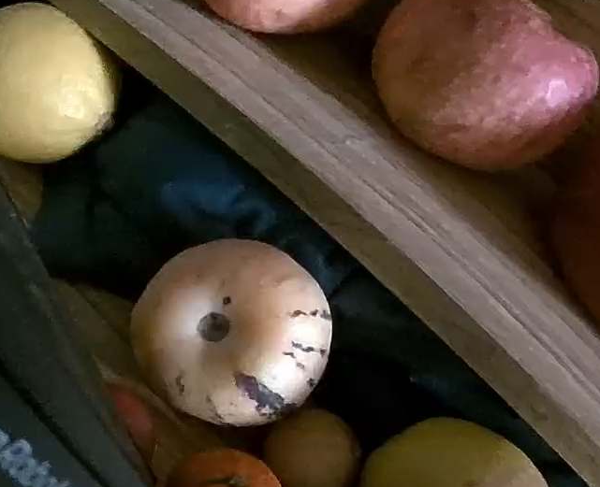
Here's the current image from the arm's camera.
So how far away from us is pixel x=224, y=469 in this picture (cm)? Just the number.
15.7
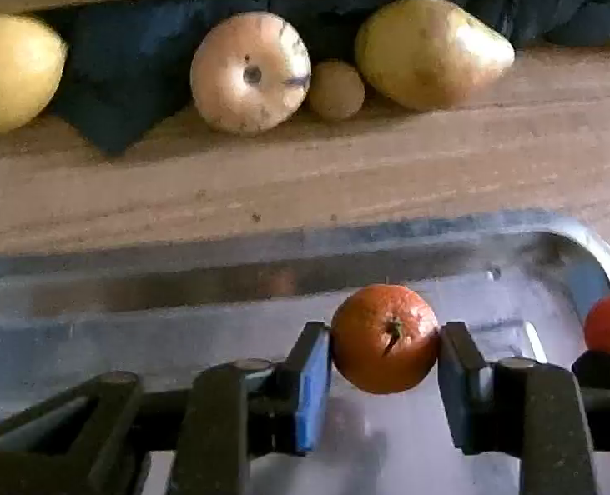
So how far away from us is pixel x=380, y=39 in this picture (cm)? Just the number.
25.0
